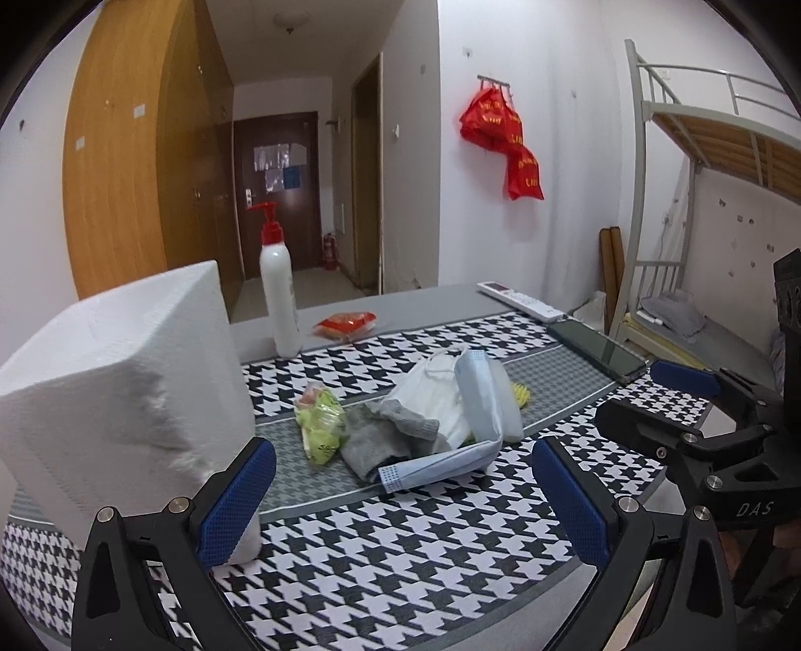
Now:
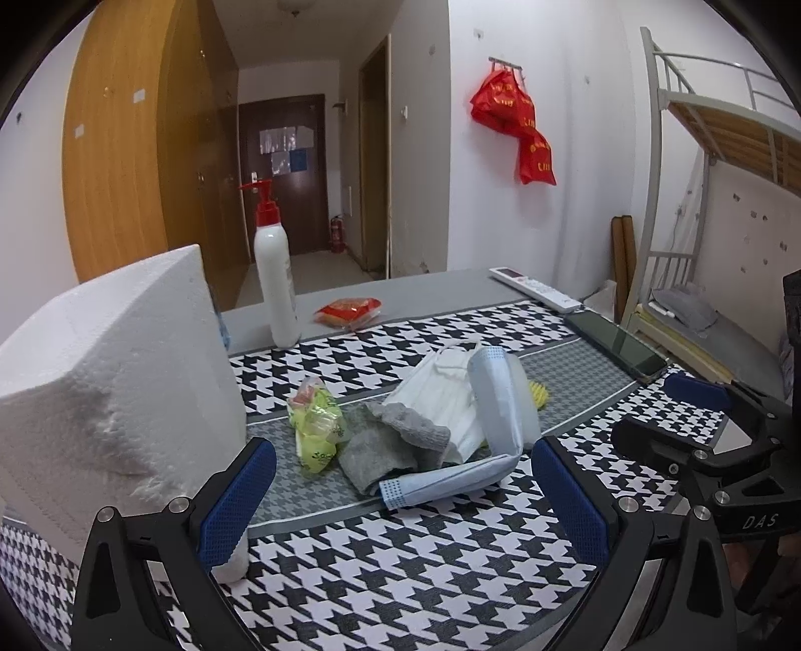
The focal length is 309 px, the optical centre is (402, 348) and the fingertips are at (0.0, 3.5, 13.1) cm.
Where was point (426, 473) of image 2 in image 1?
[419, 459]
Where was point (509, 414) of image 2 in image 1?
[491, 407]
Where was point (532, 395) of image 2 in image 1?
[514, 395]
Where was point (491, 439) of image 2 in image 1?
[477, 432]
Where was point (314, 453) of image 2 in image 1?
[320, 445]
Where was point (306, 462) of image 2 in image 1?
[313, 454]
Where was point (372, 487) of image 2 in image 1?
[371, 474]
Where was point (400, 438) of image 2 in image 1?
[396, 429]
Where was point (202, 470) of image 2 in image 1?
[225, 455]
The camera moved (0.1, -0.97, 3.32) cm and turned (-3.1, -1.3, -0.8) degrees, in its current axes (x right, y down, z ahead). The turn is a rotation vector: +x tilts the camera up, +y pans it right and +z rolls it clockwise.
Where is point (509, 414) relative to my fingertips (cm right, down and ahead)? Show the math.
In image 1: (491, 407)
Lens distortion: small
Without the rotation = (491, 407) rotated by (3.1, 1.3, 0.8) degrees = (497, 391)
Parallax in y = 391 - 414 = -23 px
Pixels from centre = 391 - 348 = 43 px
Depth = (focal length * move down - pixels from centre * move ahead) / parallax = (309 * (-0.97) - 43 * 3.32) / (-23) = (-299.73 - 142.76) / (-23) = -442.49 / (-23) = 19.2 cm
Right of the camera: about 7.1 cm
Down from the camera: about 4.4 cm
Offset = (right, down, depth) - fingertips = (7.1, 4.4, 19.2) - (0.0, 3.5, 13.1) = (7.1, 0.9, 6.1) cm
Would closing now pinch that exact spot? no
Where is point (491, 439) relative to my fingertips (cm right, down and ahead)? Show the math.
In image 1: (477, 432)
Lens distortion: too large to triangulate
Depth by eye: about 20.0 cm
Right of the camera: about 6.1 cm
Down from the camera: about 6.3 cm
Offset = (right, down, depth) - fingertips = (6.1, 6.3, 20.0) - (0.0, 3.5, 13.1) = (6.1, 2.8, 6.9) cm
Would closing now pinch that exact spot? no
